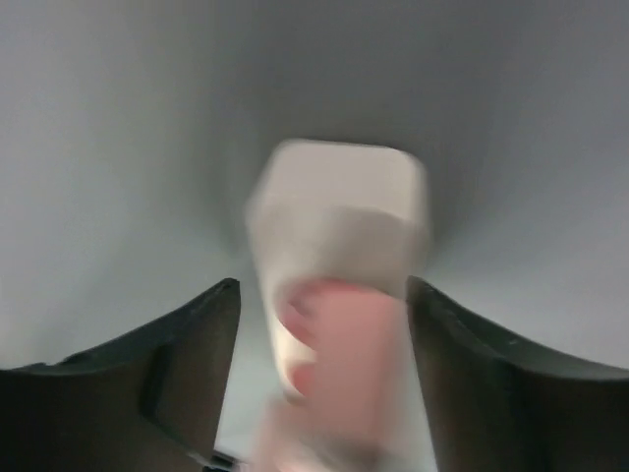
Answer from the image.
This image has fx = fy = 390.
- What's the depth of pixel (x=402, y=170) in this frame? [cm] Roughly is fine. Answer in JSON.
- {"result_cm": 10}
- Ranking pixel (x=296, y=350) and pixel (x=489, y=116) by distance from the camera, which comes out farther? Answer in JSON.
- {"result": "pixel (x=296, y=350)"}
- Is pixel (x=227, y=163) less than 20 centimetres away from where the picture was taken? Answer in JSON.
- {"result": true}
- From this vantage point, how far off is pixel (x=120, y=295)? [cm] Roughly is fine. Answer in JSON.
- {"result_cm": 19}
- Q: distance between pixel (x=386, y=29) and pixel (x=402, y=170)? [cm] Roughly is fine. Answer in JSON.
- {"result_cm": 3}
